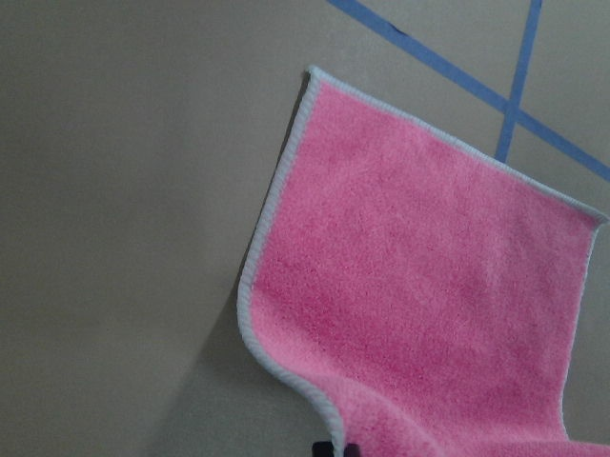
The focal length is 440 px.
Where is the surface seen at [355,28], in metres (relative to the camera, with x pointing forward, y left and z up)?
(0.247, -0.028, 0.113)

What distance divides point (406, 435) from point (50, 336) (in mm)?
155

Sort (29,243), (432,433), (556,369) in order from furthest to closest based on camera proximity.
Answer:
(556,369), (432,433), (29,243)

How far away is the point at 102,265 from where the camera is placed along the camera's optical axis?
0.194m

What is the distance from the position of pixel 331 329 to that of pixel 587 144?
9.53 inches

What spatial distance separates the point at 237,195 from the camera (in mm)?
218

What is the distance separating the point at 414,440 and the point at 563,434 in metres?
0.179

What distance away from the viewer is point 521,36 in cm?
29.8

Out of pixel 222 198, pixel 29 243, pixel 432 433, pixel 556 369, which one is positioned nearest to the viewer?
pixel 29 243

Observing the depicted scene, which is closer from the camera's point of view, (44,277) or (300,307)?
(44,277)

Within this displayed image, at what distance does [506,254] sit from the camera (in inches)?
11.31

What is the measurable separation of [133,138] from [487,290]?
8.78 inches

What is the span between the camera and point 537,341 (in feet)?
0.967

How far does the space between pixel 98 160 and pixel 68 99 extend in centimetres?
2.8

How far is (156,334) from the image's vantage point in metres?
0.202

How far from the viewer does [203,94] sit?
213mm

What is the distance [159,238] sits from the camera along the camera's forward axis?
0.668 feet

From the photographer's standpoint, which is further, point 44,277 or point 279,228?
point 279,228

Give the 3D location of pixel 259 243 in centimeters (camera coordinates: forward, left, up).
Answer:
(22.1, 2.3, -0.6)

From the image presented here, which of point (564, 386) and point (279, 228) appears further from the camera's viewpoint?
point (564, 386)

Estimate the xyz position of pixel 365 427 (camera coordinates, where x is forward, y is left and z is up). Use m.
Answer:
(0.176, -0.024, -0.079)

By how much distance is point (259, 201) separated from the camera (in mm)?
223

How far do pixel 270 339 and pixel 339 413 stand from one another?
5.8 centimetres
